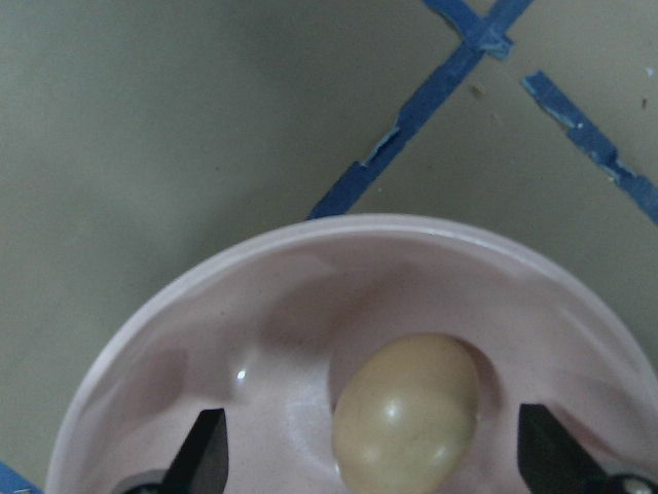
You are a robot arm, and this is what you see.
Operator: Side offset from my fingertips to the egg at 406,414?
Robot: right by 0.4 inches
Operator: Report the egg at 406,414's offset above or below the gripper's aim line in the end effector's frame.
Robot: up by 0.3 inches
